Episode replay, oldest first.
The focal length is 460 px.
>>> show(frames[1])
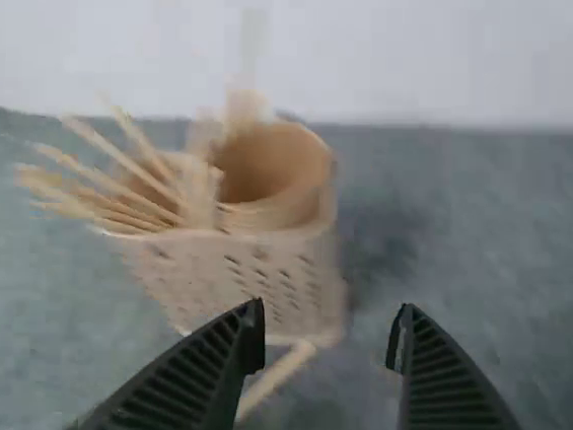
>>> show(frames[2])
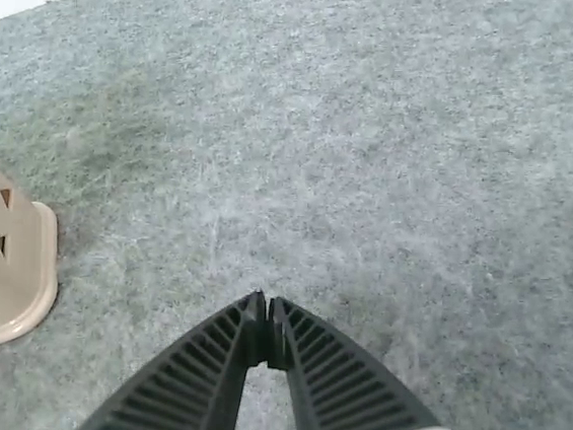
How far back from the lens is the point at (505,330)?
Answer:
The camera is separated from the point at (505,330) by 16 cm.
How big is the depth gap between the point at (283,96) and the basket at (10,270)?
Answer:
The difference in camera distance, the point at (283,96) minus the basket at (10,270), is 5 cm.
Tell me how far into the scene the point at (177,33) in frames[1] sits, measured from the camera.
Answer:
From where the picture was taken, the point at (177,33) in frames[1] is about 54 cm away.
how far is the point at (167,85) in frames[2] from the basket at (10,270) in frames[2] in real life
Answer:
Measured point to point, the basket at (10,270) in frames[2] and the point at (167,85) in frames[2] are 12 cm apart.
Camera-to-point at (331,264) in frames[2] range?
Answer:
The point at (331,264) in frames[2] has a depth from the camera of 18 cm.
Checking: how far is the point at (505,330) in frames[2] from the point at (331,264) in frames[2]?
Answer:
The distance of the point at (505,330) in frames[2] from the point at (331,264) in frames[2] is about 6 cm.
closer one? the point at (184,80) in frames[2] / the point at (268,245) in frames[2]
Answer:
Comparing how far the point at (184,80) in frames[2] and the point at (268,245) in frames[2] are from the camera, the nearer is the point at (268,245) in frames[2].
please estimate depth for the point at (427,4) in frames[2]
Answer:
By my estimate, the point at (427,4) in frames[2] is 25 cm from the camera.
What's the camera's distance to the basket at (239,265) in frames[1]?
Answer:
The basket at (239,265) in frames[1] appears at a camera distance of 30 cm.
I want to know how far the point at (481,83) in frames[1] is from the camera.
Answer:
The point at (481,83) in frames[1] appears at a camera distance of 49 cm.
